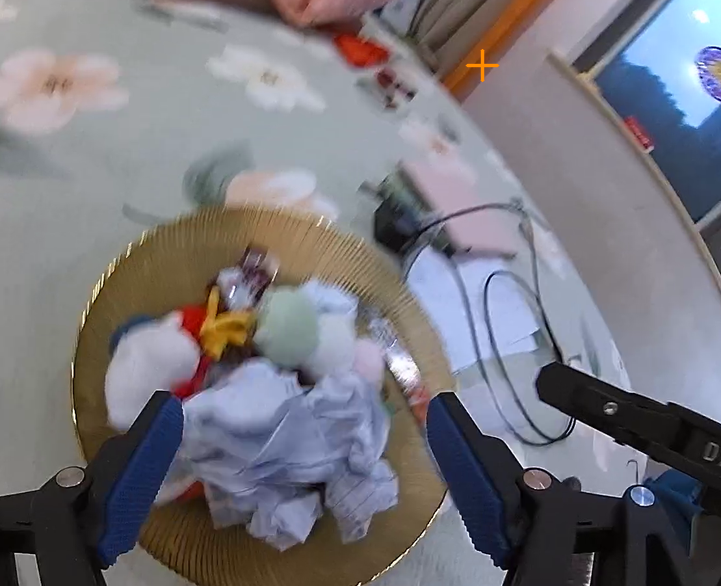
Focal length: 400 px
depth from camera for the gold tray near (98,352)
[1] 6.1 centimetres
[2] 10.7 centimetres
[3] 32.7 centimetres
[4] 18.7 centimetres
4

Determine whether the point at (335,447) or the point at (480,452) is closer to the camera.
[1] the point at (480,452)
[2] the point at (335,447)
1

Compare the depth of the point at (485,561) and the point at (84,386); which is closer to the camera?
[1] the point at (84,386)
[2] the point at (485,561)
1

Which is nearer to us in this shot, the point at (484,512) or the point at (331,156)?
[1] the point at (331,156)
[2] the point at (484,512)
2

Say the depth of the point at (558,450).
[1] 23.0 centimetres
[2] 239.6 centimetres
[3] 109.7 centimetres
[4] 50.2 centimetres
4

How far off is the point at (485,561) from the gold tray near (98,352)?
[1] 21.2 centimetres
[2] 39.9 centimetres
2

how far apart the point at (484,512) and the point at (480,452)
1.6 centimetres

